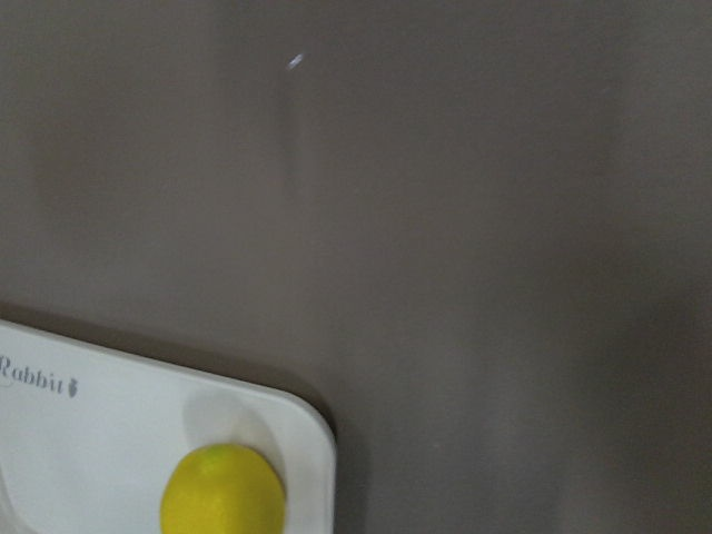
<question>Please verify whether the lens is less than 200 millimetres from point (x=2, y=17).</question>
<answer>no</answer>
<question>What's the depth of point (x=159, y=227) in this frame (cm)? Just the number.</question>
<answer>28.1</answer>
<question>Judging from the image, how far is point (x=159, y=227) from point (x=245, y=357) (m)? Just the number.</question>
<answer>0.086</answer>
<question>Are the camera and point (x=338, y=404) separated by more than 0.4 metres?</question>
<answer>no</answer>
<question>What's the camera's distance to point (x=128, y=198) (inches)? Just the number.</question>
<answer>11.1</answer>
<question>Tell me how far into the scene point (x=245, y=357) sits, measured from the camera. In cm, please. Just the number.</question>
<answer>29.1</answer>
